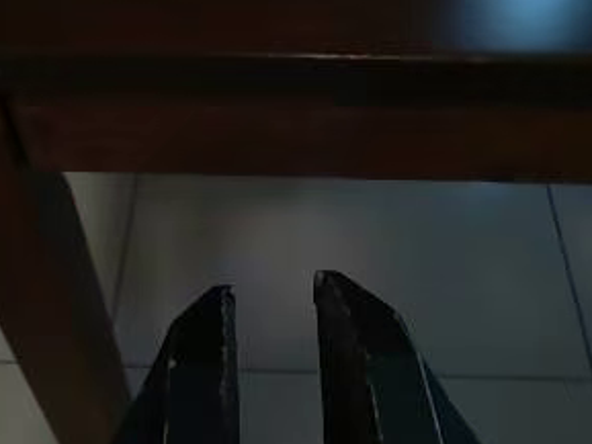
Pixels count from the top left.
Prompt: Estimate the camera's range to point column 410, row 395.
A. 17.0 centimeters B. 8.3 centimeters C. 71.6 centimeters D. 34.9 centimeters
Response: B.

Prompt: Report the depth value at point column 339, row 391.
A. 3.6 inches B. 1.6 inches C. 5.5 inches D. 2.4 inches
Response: A.

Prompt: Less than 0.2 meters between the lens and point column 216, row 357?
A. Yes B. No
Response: A.

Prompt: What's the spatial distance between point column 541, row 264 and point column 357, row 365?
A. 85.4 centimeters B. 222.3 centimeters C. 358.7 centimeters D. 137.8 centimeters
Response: A.

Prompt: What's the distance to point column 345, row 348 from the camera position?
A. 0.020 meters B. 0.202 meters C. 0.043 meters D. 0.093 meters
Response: D.

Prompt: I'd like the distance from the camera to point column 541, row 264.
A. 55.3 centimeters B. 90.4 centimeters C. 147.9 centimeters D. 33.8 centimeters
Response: B.

